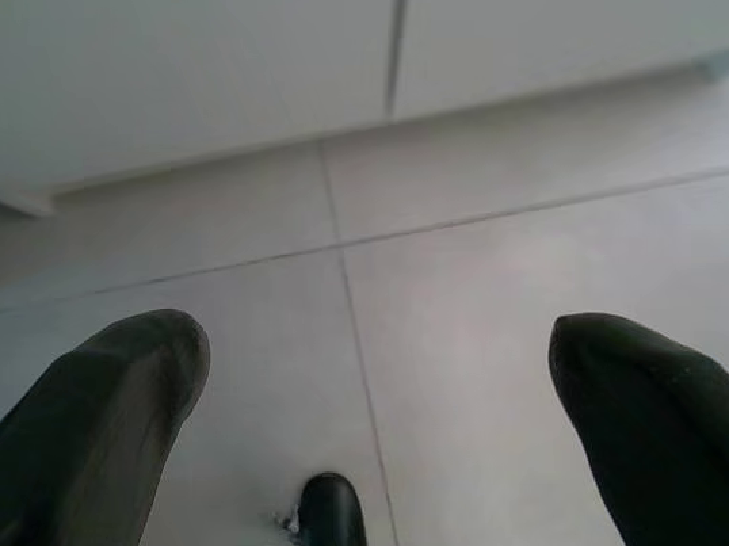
Estimate the camera's range to the tiled floor located at (521, 277).
A: 655 mm B: 331 mm C: 235 mm D: 465 mm
=> A
How much distance separates the camera from point (442, 327)?
A: 328 mm B: 640 mm
=> B
How far does point (229, 275) lie from the point of view of this shot?
A: 168 mm B: 411 mm C: 263 mm D: 643 mm
=> D
Which has the larger depth value, point (481, 424) or point (634, 518)?
A: point (634, 518) B: point (481, 424)
=> B
Camera distance of point (483, 530)?
A: 363 mm B: 127 mm C: 214 mm D: 614 mm
=> D
What's the camera depth reading for point (327, 357)?
A: 634 mm B: 310 mm
=> A
